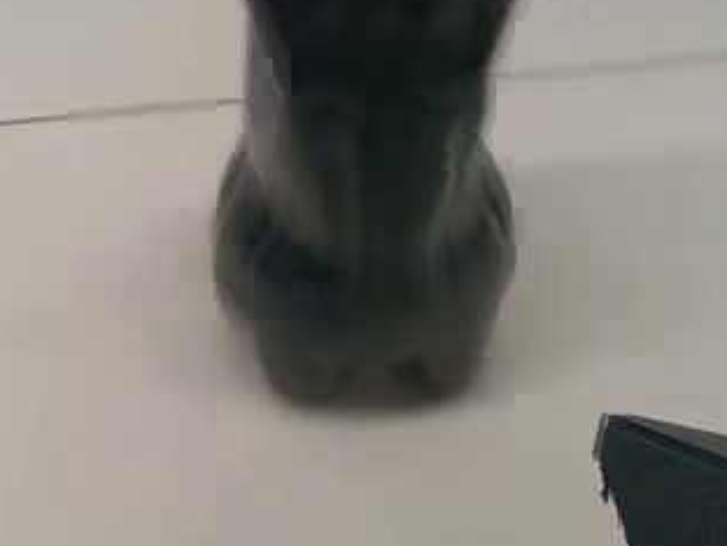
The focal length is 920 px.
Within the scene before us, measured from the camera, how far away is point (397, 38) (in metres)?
0.133

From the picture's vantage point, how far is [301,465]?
0.553 feet

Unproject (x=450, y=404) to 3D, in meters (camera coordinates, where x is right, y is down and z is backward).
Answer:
(0.017, 0.026, -0.182)

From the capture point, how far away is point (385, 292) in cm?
16.0

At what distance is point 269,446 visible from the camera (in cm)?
17.2

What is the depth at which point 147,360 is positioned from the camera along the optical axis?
18.9 cm

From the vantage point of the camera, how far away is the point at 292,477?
16.6 centimetres

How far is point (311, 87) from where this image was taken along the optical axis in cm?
14.0

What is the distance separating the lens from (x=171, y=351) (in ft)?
0.631

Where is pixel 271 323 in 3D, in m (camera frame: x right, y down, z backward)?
(-0.017, 0.009, -0.166)

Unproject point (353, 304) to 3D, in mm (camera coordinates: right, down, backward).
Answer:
(-2, 6, -161)

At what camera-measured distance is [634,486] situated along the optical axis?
0.100 meters
